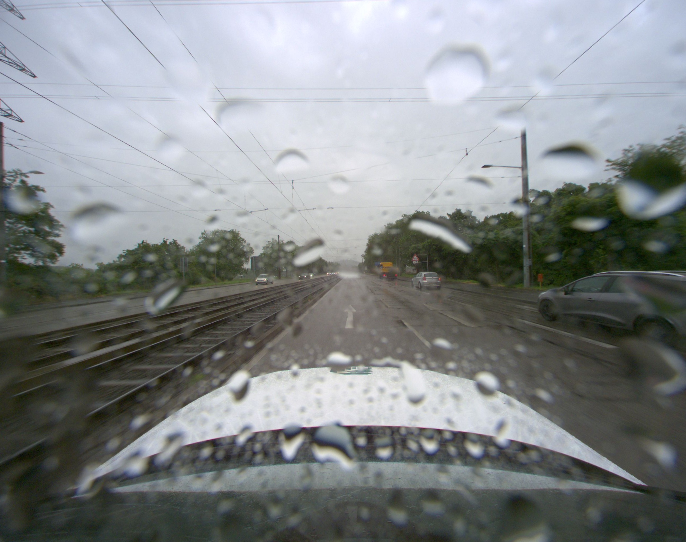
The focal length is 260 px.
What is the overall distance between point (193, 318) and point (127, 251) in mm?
27836

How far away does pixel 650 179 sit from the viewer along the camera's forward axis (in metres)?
11.9

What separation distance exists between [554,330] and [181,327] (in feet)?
32.6

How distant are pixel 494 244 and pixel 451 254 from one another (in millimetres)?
9617

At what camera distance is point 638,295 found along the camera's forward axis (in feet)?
17.3

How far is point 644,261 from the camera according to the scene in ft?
40.0

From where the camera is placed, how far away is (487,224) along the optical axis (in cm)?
4252

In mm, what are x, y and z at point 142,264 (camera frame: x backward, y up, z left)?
(-27882, 509, 22288)

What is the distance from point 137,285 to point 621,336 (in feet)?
121

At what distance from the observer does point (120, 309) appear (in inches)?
510

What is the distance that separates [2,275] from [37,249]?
395 centimetres

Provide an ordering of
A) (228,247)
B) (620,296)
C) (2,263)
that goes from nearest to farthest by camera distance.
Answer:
(620,296) → (2,263) → (228,247)

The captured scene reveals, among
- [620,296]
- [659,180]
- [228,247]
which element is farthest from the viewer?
[228,247]

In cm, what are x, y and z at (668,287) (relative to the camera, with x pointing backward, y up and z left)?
(-490, -34, -612)

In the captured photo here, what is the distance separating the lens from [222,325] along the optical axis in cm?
820

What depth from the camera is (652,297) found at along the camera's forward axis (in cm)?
504

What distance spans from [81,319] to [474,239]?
2347cm

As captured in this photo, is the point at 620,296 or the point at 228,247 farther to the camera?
the point at 228,247

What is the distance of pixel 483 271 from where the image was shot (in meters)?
37.0

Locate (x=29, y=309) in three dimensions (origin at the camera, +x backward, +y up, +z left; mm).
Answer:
(-14625, -2229, 18116)

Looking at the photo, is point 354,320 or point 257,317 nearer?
point 354,320

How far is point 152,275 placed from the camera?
104 ft

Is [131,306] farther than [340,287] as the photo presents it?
No
